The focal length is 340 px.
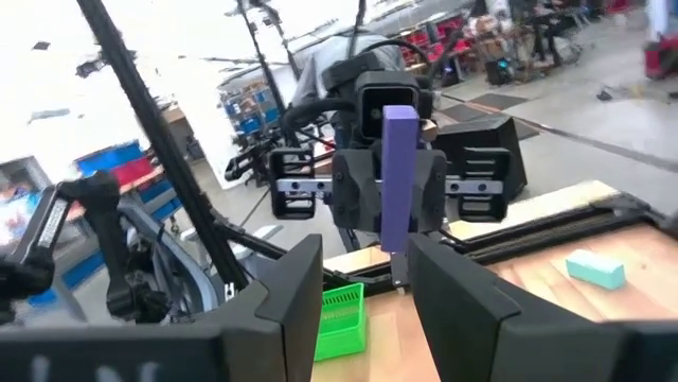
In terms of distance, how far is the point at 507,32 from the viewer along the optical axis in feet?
17.393

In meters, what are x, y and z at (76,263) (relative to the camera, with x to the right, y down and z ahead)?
(-2.181, 0.632, 2.847)

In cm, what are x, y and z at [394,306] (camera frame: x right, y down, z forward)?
(10.0, 20.6, 59.9)

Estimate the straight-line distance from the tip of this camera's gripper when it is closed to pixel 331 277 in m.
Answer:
0.555

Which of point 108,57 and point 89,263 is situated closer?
point 108,57

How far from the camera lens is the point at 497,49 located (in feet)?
17.827

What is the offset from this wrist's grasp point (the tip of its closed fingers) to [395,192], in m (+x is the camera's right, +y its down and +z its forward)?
(0.019, -0.016, 0.069)

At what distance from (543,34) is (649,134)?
3.338 metres

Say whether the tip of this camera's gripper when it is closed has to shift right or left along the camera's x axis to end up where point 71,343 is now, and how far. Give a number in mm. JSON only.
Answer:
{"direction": "left", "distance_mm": 37}

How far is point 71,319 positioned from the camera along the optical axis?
9.862ft

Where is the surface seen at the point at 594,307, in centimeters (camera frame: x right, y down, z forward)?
(33.9, 15.7, 44.8)

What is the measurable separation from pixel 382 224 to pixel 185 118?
5285 mm

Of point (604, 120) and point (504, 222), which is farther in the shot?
point (604, 120)

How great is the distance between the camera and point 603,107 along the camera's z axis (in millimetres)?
3489

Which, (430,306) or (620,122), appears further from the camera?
(620,122)

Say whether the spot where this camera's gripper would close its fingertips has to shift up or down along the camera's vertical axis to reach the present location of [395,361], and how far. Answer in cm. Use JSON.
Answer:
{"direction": "down", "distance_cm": 22.8}

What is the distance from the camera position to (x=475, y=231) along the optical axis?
28.06 inches

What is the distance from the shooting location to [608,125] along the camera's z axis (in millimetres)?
3030

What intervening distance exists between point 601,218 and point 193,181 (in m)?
0.719

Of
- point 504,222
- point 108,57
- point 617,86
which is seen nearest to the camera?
point 108,57

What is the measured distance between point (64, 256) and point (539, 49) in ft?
21.512

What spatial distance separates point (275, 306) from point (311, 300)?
1.9cm

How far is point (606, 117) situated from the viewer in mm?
3225

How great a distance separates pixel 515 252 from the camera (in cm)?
59.7

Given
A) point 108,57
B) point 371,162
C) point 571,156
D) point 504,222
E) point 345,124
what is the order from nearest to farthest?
point 371,162 < point 345,124 < point 108,57 < point 504,222 < point 571,156

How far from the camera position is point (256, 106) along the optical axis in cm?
509.6

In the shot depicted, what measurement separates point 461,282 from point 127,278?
2.629ft
